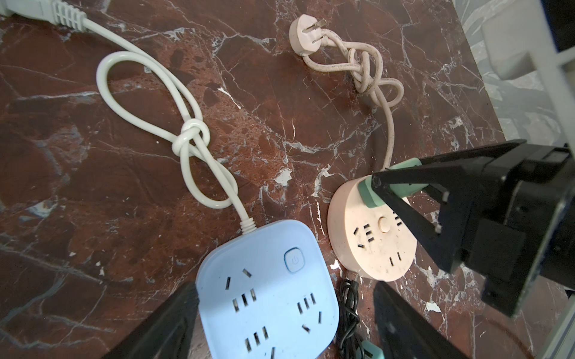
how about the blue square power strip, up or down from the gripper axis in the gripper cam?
down
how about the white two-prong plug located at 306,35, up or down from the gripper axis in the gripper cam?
up
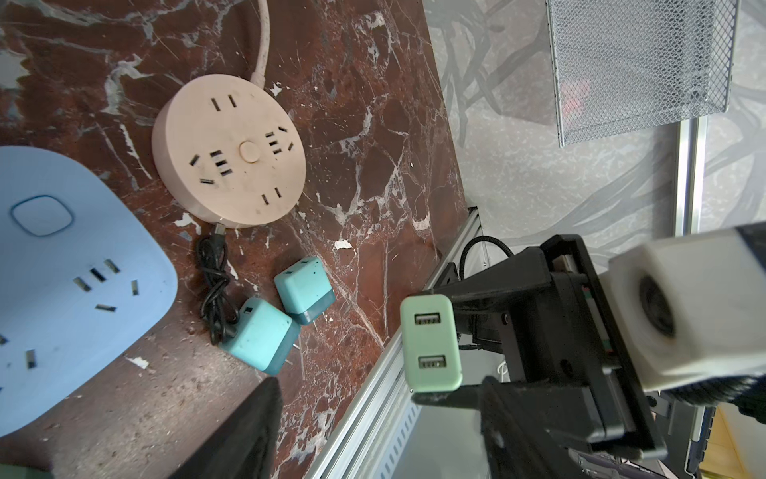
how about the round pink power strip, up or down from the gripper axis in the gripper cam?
up
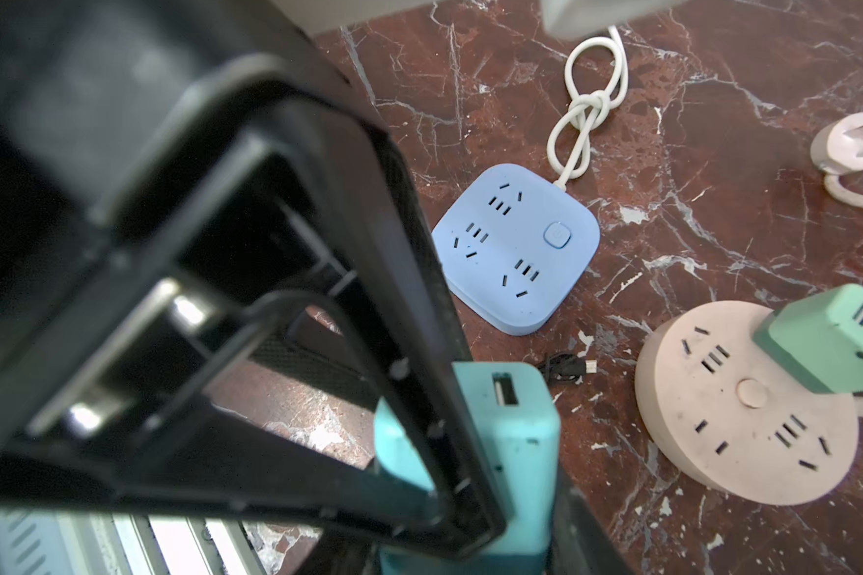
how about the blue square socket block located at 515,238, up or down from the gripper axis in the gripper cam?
up
